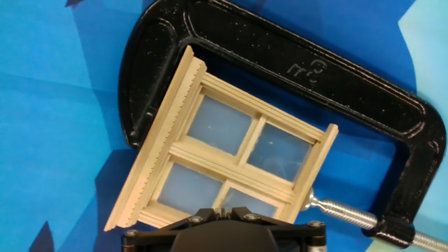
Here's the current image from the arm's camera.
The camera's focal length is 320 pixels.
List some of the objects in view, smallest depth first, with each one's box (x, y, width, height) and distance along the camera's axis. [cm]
- black metal C-clamp: [119, 0, 327, 248]; 25.2 cm
- wooden miniature window: [105, 47, 233, 183]; 28.0 cm

